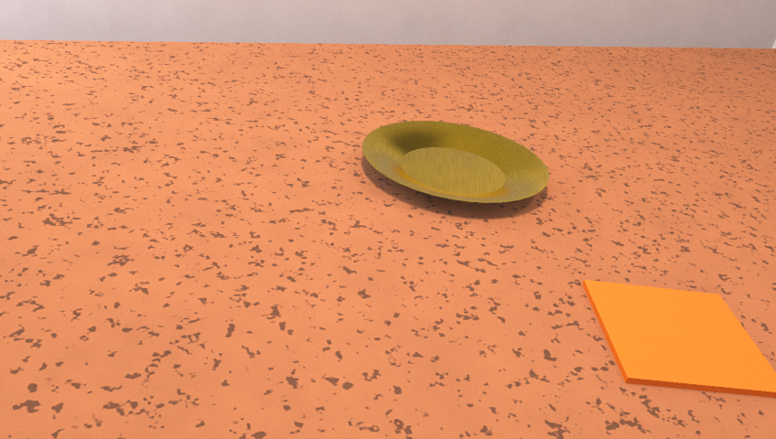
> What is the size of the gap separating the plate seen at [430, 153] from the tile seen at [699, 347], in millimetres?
104 millimetres
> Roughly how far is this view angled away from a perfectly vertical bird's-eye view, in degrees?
61°
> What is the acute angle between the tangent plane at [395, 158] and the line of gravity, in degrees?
66°
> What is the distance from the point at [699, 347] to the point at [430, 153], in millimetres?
325 millimetres
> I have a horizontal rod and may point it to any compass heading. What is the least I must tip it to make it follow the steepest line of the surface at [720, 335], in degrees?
0°
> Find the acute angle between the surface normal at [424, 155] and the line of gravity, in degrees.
0°
